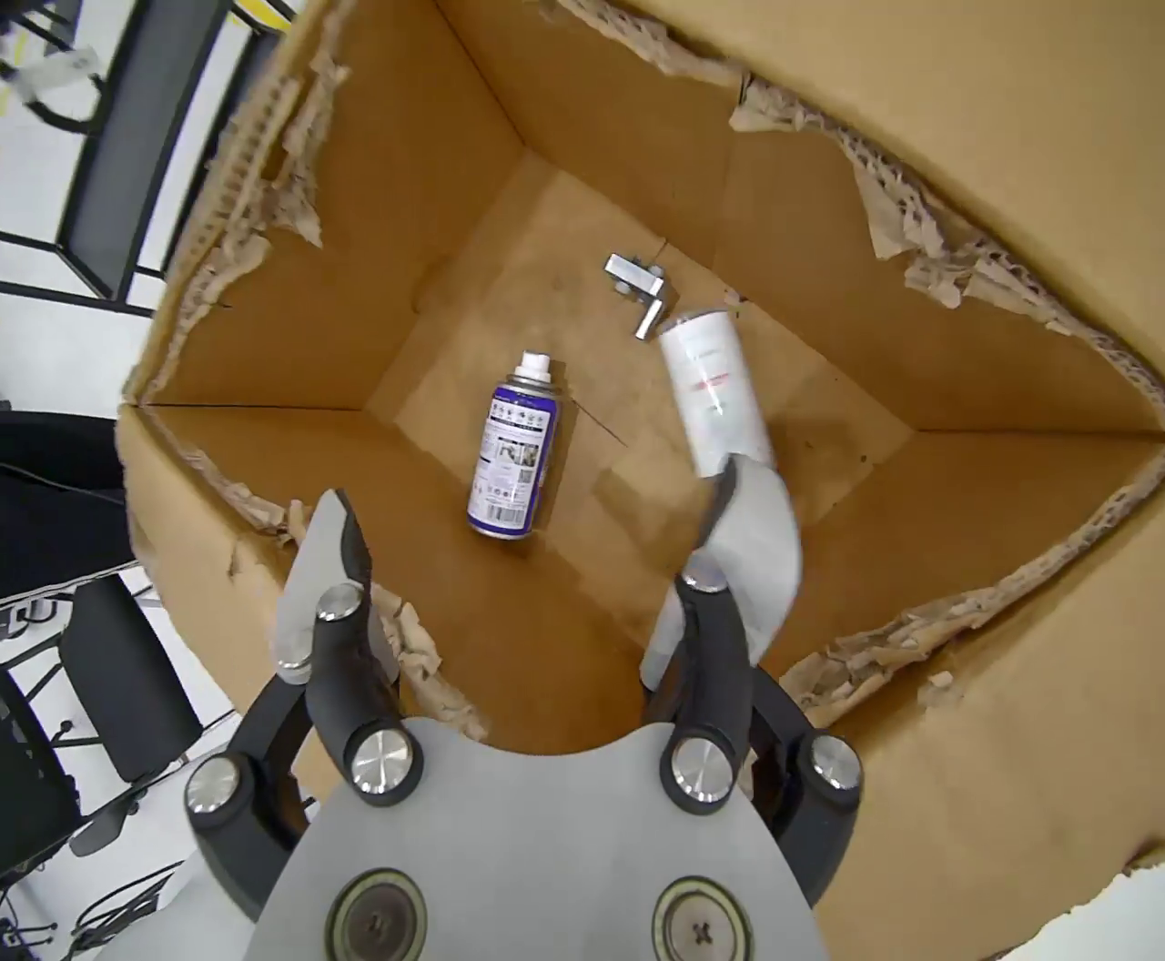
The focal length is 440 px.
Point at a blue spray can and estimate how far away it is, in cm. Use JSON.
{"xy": [523, 405], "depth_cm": 26.3}
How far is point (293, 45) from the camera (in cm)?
14.9
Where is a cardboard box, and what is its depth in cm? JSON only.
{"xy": [419, 198], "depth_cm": 23.2}
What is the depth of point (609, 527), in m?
0.293
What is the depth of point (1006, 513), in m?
0.133
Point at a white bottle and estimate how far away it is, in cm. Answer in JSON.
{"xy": [717, 405], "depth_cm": 22.7}
